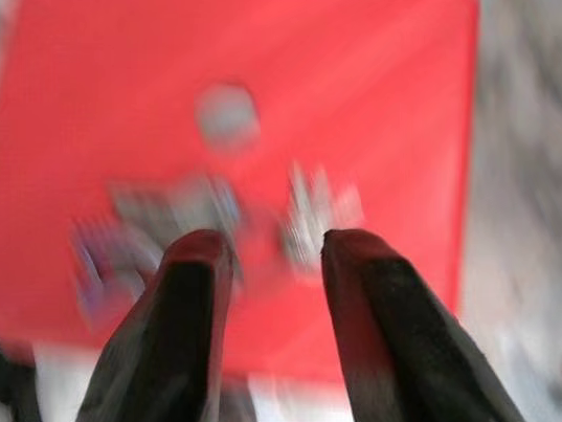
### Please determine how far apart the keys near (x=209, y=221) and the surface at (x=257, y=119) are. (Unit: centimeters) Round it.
5

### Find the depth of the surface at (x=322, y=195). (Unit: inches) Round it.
8

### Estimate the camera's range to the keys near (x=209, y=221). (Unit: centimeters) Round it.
19

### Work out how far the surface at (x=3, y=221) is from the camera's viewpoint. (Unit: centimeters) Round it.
19

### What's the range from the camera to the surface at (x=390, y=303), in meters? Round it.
0.07

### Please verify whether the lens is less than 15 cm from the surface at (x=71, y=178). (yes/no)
no

